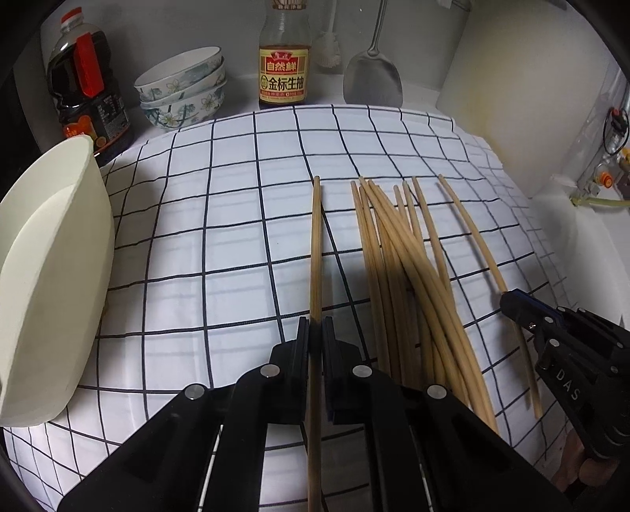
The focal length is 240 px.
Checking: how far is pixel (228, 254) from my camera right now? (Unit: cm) 16.4 cm
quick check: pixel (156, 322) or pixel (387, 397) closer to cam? pixel (387, 397)
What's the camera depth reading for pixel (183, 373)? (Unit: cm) 11.9 cm
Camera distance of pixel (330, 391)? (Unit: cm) 7.1 cm
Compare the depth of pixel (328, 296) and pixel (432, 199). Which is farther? pixel (432, 199)
